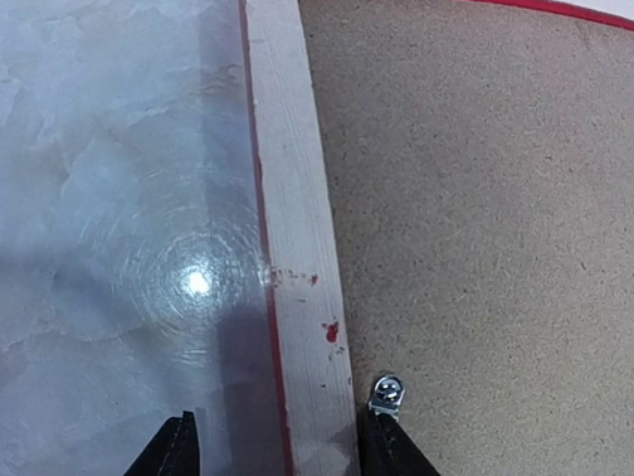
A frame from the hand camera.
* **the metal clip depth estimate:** 100 mm
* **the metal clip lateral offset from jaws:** right by 26 mm
